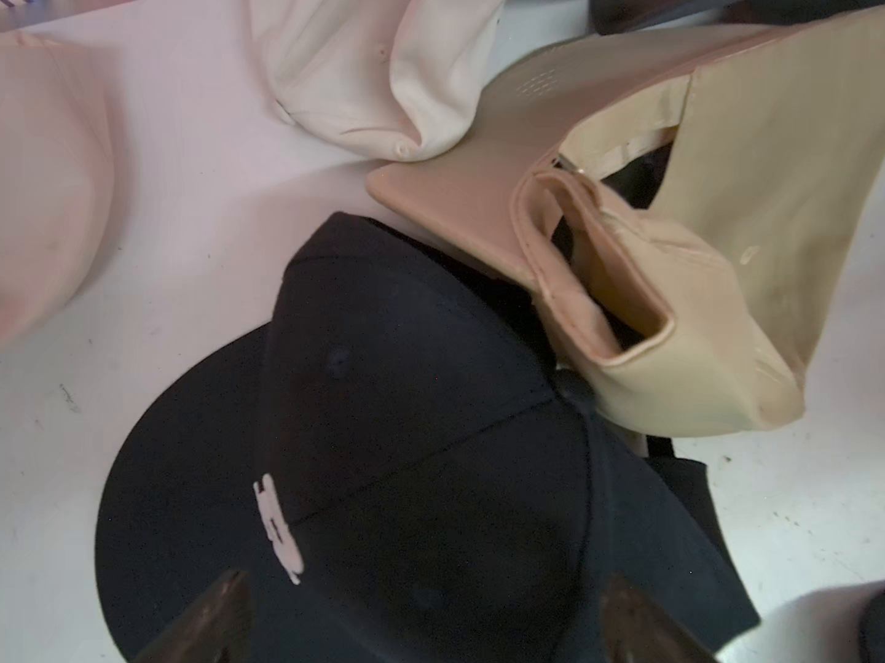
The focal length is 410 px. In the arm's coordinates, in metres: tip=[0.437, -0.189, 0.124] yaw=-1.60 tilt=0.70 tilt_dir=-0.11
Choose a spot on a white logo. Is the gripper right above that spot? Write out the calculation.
White logo: at (279, 531)
Spot straight below the gripper: (419, 585)
Error right in the picture ≈ -0.039 m
Error up in the picture ≈ 0.010 m
Picture right, in the arm's axes = (cos(yaw), sin(yaw)) = (cos(-1.60), sin(-1.60)) = (-0.029, -1.000)
Picture up, in the arm's axes = (-sin(yaw), cos(yaw)) = (1.000, -0.029)
Move = error right × picture right + error up × picture up = -0.039 × (-0.029, -1.000) + 0.010 × (1.000, -0.029) = (0.011, 0.039) m
Target = tip + move = (0.437, -0.189) + (0.011, 0.039) = (0.448, -0.150) m
Distance to move = √(0.011² + 0.039²) = 0.041 m
Lined up (within 0.02 m)? 0.041 ≥ 0.02, so no
